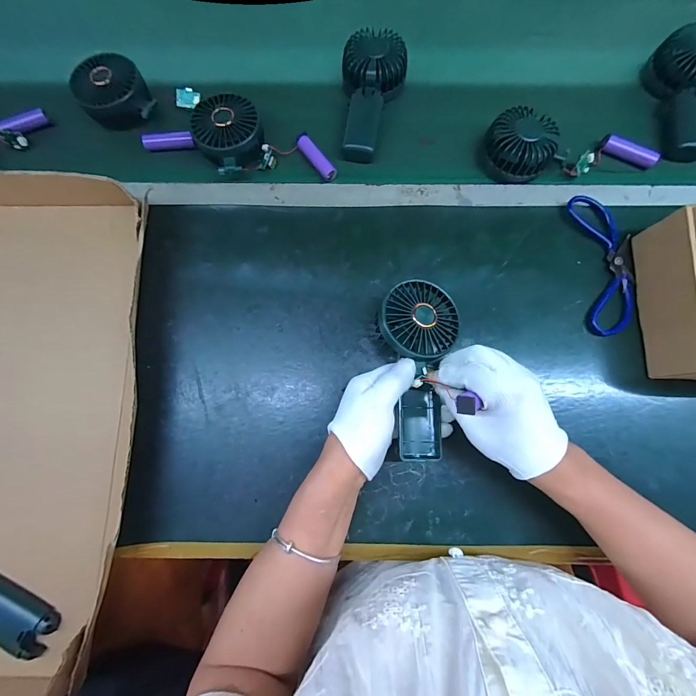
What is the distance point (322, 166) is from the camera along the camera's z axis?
1.415 ft

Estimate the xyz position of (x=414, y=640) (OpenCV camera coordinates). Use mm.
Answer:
(42, 182, 207)

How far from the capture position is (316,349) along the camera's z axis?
1.272 feet

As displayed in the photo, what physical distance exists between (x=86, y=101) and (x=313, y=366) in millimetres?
443

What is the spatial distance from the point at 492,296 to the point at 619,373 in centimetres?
16.7

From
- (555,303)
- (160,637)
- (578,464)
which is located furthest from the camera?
(160,637)

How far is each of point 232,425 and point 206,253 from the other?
212 millimetres

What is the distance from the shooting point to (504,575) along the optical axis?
0.25m

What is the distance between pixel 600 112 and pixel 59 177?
0.68 m

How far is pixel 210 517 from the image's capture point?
0.36 m

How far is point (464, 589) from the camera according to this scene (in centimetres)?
23.6

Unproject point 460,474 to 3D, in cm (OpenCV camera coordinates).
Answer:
(12.2, 13.7, 36.0)

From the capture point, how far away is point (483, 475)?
369 mm

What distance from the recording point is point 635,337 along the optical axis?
1.258 ft

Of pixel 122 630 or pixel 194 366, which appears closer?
pixel 194 366

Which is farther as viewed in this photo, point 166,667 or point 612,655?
point 166,667

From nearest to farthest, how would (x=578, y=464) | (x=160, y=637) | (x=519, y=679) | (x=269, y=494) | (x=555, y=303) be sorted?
1. (x=519, y=679)
2. (x=578, y=464)
3. (x=269, y=494)
4. (x=555, y=303)
5. (x=160, y=637)

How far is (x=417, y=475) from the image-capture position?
36.1cm

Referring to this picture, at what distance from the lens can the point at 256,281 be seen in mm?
403

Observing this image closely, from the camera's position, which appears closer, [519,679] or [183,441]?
[519,679]

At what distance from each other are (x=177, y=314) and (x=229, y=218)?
0.14 m

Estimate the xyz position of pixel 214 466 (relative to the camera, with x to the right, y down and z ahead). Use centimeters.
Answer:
(-14.7, 13.2, 36.9)

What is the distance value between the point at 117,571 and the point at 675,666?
1.958ft
